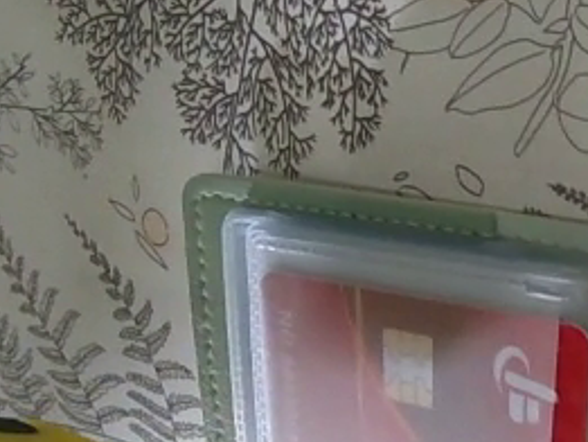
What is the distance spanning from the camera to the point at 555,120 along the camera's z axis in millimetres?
116

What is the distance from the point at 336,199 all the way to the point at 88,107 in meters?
0.063

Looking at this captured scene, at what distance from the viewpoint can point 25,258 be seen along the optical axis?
0.210 m

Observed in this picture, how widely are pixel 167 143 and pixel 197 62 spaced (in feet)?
0.057

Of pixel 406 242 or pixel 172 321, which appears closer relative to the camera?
pixel 406 242

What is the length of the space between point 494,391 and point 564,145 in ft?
0.124

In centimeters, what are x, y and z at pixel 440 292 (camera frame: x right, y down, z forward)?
(2.2, 1.1, 13.0)

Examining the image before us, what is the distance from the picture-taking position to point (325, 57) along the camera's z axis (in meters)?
0.141

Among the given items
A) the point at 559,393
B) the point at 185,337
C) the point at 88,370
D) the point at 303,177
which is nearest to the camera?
the point at 559,393

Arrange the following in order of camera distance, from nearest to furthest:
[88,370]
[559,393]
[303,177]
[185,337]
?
[559,393]
[303,177]
[185,337]
[88,370]

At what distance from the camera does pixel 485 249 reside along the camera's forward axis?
0.125 meters

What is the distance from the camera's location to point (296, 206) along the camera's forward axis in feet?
0.493

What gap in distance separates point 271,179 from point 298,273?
0.65 inches

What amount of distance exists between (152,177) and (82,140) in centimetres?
2.1

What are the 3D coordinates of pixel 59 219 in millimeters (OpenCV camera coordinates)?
(-49, 0, 198)

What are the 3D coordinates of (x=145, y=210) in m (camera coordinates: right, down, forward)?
(-0.028, -0.001, 0.178)

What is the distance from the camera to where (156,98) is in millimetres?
169

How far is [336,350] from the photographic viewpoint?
0.148 meters

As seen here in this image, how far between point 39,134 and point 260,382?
0.072 m

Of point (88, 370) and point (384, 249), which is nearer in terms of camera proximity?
point (384, 249)

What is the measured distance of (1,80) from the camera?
0.201m

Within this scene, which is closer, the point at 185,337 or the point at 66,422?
the point at 185,337

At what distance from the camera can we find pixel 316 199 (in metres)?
0.146
